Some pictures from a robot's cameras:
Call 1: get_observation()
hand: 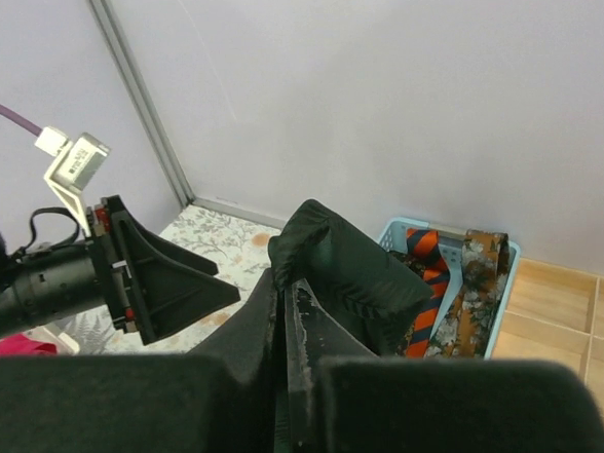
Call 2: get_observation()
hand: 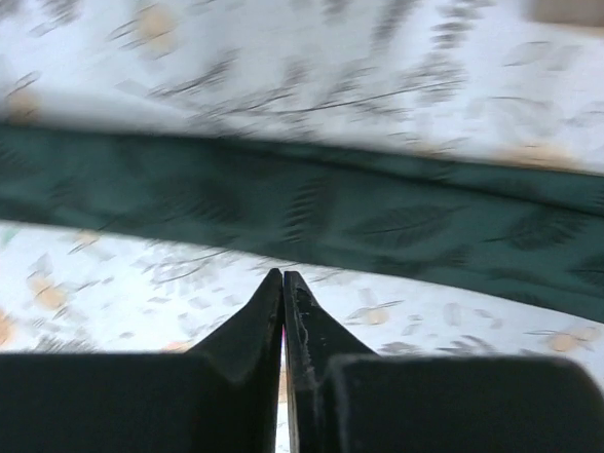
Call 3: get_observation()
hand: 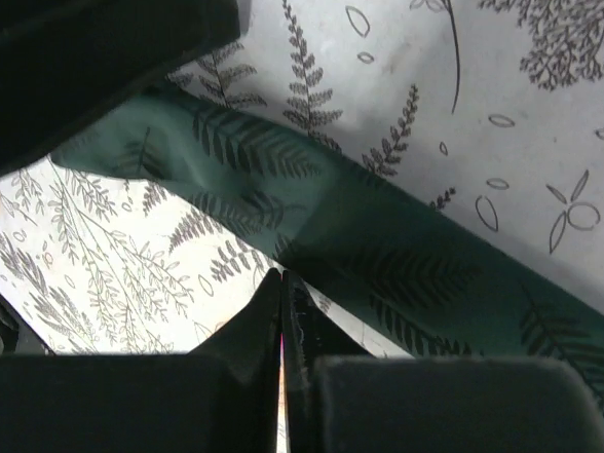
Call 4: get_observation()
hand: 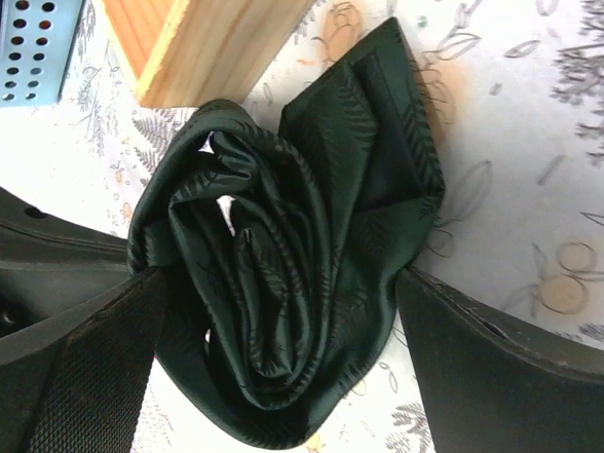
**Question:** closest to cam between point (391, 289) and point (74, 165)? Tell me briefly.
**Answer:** Point (391, 289) is closer to the camera.

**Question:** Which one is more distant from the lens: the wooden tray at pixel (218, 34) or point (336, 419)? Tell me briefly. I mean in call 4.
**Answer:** My answer is point (336, 419).

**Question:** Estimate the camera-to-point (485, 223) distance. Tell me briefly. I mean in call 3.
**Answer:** The depth is 117 millimeters.

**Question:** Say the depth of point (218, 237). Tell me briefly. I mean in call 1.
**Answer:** The depth is 945 millimeters.

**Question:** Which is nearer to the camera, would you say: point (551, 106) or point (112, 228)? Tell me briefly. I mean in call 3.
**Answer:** point (551, 106)

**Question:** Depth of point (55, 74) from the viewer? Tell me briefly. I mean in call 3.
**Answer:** Somewhere near 93 millimeters.

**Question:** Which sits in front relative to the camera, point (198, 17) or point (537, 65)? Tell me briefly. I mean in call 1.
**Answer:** The nearer one is point (537, 65).

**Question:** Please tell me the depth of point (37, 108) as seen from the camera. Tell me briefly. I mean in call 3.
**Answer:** About 92 millimeters from the camera.

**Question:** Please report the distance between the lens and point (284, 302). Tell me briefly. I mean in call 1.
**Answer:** Approximately 113 millimeters.

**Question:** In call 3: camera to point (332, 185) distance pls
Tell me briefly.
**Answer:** It's about 125 millimeters away.

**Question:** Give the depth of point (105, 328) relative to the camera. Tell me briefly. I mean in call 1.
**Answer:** 808 millimeters.

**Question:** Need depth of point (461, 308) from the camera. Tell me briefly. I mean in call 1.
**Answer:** The depth is 700 millimeters.

